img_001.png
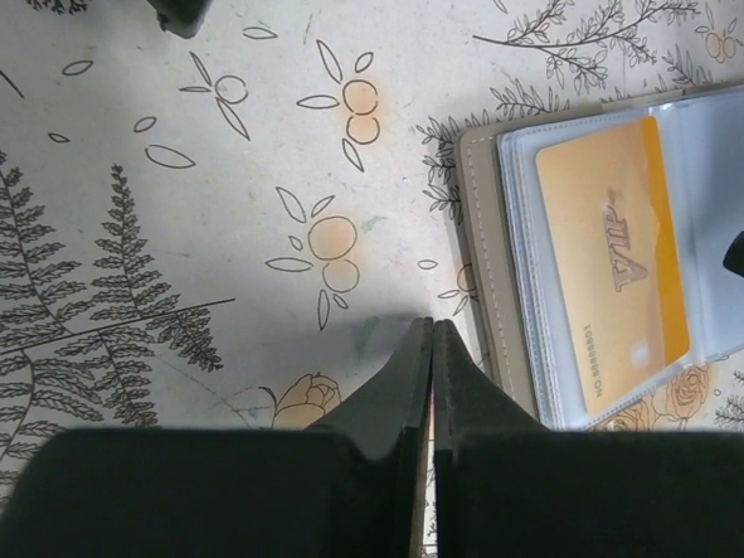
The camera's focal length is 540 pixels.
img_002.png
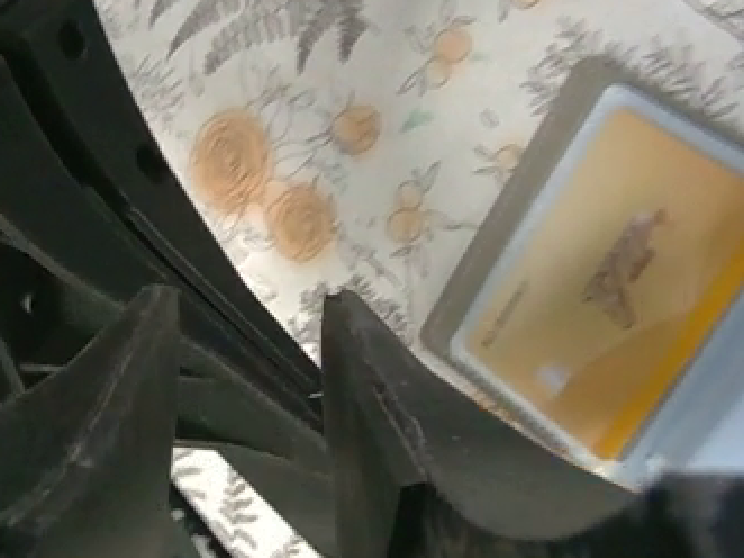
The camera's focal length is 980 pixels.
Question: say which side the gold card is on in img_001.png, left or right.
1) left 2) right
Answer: 2)

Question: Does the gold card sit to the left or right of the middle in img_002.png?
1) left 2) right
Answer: 2)

